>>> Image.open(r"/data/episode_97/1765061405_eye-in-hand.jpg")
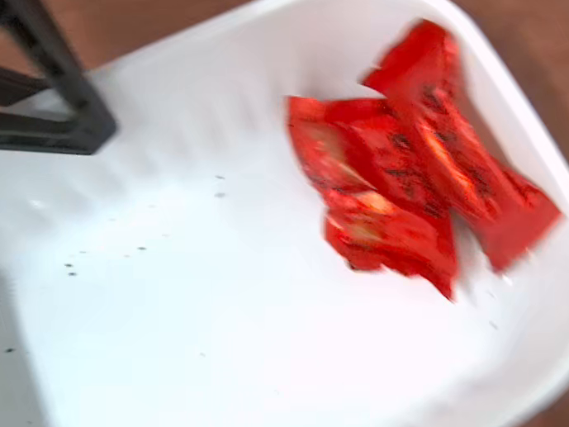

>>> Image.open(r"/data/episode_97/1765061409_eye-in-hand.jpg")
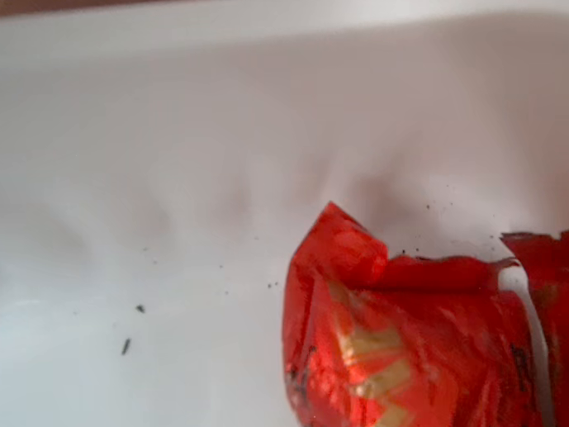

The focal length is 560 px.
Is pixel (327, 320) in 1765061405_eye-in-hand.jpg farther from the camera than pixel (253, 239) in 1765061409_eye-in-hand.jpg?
Yes

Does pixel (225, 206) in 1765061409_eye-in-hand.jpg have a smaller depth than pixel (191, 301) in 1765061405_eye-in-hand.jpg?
Yes

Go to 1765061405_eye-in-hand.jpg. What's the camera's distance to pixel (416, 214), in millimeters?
220

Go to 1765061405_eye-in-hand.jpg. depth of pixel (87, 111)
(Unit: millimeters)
217

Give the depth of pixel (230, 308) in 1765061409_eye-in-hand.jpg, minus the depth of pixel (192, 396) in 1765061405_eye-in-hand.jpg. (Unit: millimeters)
-115

